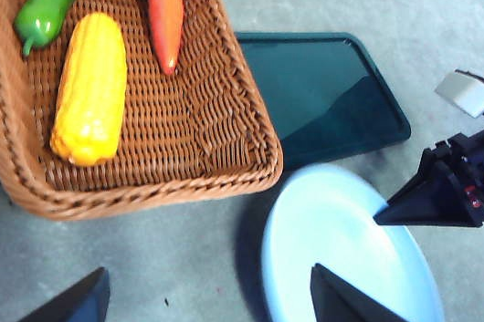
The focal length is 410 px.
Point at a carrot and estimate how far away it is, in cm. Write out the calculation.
Location: (165, 5)
Opposite edges: (149, 17), (184, 16)
Apparent size = √((184 − 149)² + (17 − 16)²) = 35 px
True size ≈ 3.1 cm
Distance = focal length × true size / apparent size = 410 × 3.1 / 35 = 36.3 cm
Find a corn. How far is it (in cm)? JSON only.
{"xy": [90, 86], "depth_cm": 28.2}
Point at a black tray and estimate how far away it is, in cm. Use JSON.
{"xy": [314, 86], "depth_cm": 48.2}
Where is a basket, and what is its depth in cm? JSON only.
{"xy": [232, 132], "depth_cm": 34.2}
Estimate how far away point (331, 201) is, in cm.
40.4
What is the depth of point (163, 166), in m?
0.334
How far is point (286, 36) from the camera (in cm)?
49.8
